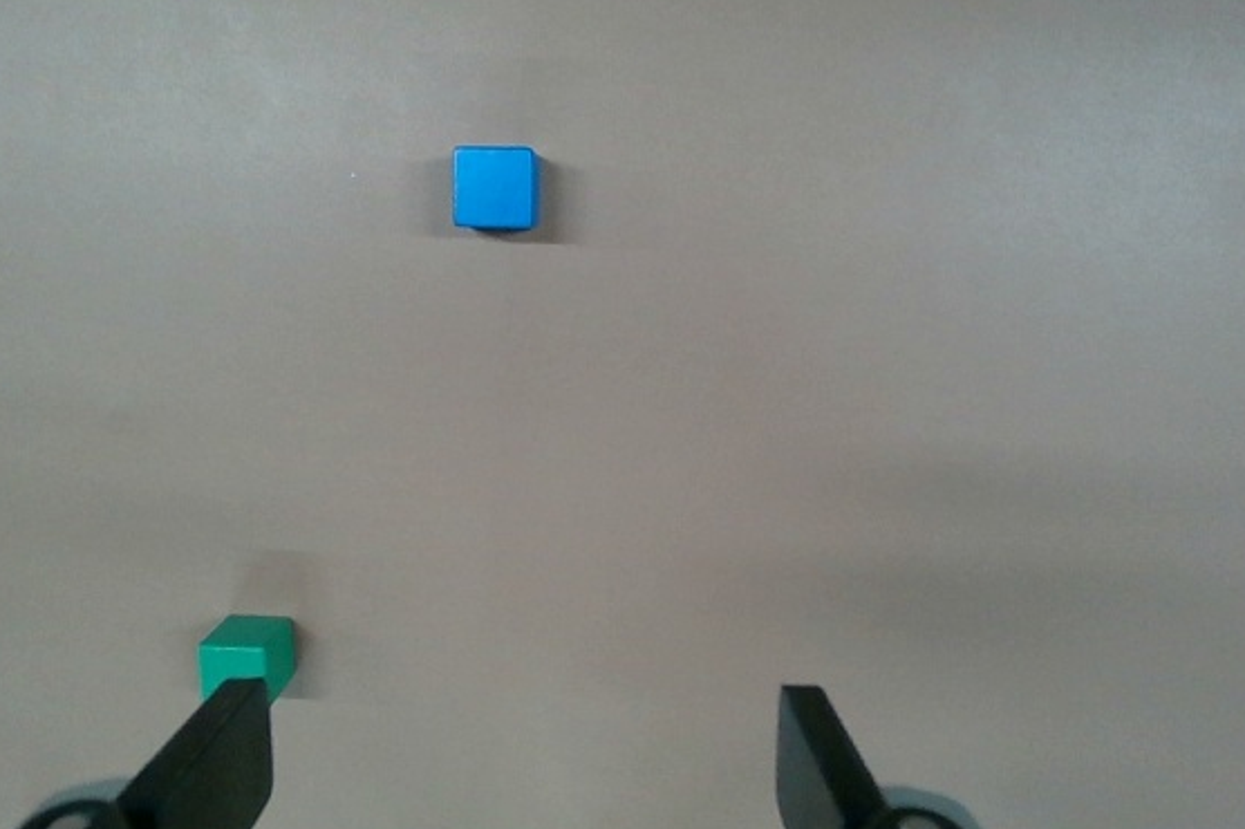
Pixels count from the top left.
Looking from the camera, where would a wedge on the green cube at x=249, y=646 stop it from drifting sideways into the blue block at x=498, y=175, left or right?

right

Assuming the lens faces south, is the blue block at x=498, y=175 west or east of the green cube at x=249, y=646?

west

